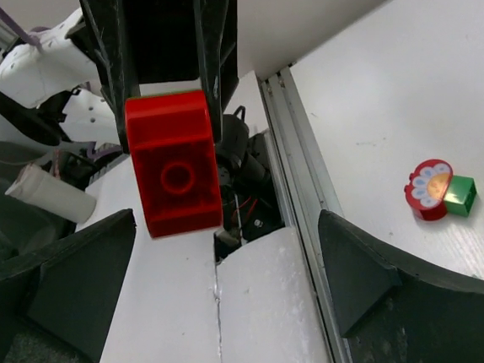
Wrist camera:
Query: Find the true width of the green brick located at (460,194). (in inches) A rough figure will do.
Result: Around 1 in.
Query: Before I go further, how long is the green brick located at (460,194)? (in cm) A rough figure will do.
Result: Around 4 cm.
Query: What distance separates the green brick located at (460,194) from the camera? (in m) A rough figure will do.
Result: Around 0.33 m.
